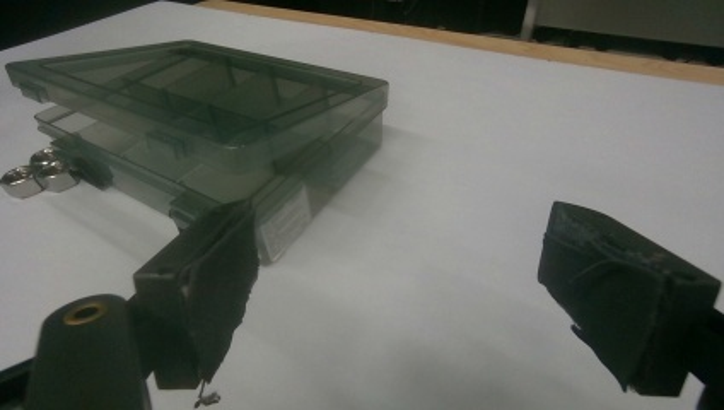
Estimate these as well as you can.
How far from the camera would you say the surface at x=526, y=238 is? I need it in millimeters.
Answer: about 199 mm
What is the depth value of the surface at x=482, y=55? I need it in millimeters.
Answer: about 376 mm
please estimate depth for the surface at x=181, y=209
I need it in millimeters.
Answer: about 182 mm
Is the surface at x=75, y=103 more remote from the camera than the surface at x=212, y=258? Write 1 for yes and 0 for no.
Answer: 1
